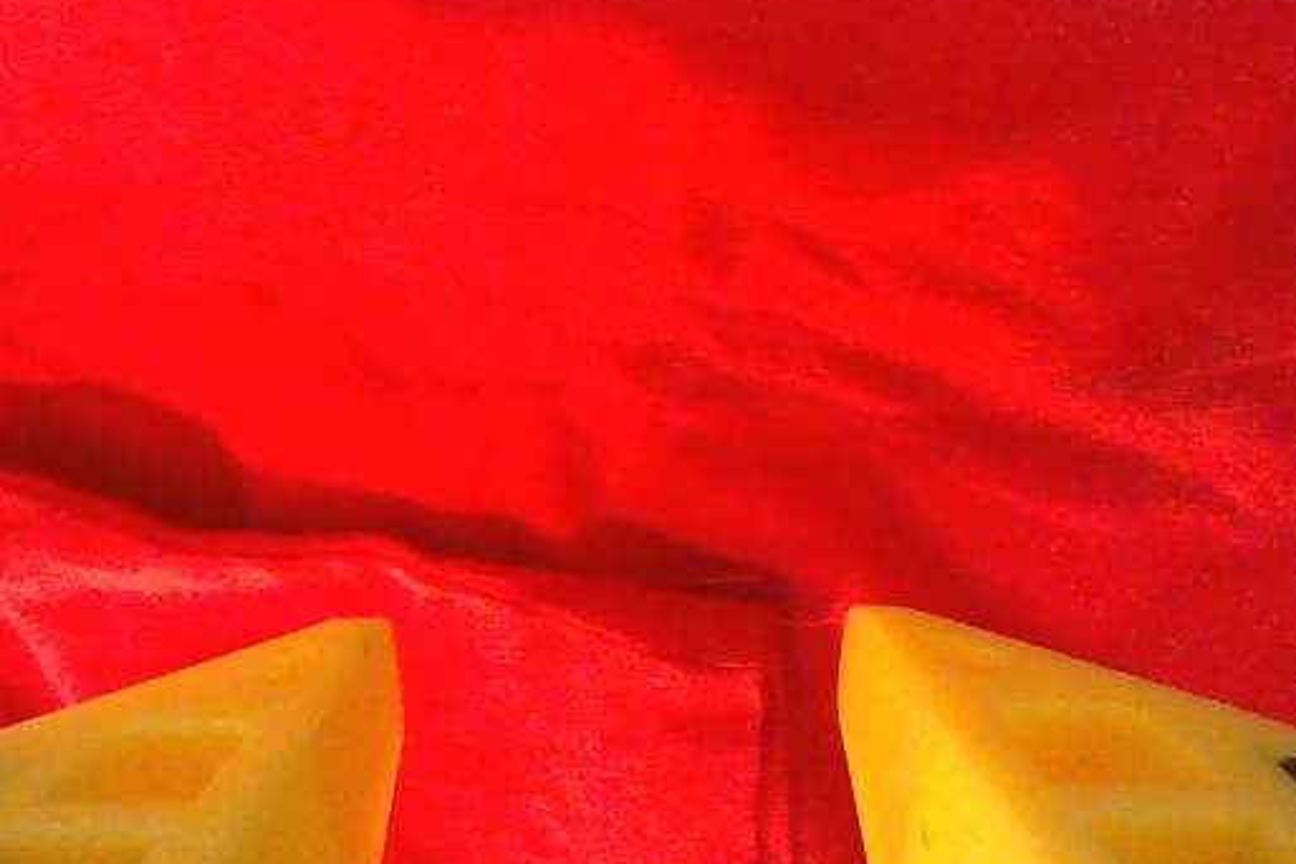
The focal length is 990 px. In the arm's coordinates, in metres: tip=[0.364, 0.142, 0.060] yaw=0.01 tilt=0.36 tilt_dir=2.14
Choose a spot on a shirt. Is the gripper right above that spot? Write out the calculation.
Shirt: at (607, 312)
Going straight down, the gripper lands at: (676, 511)
Error right in the image ~ -0.008 m
Error up in the image ~ 0.028 m
Image right, in the arm's axes = (cos(yaw), sin(yaw)) = (cos(0.01), sin(0.01)) = (1.000, 0.010)
Image up, in the arm's axes = (-sin(yaw), cos(yaw)) = (-0.010, 1.000)
Move = error right * image right + error up * image up = -0.008 * (1.000, 0.010) + 0.028 * (-0.010, 1.000) = (-0.008, 0.028) m
New position = tip + move = (0.364, 0.142) + (-0.008, 0.028) = (0.356, 0.170) m
Distance to move = sqrt((-0.008)**2 + 0.028**2) = 0.029 m
Lined up (within 0.02 m)? 0.029 >= 0.02, so no
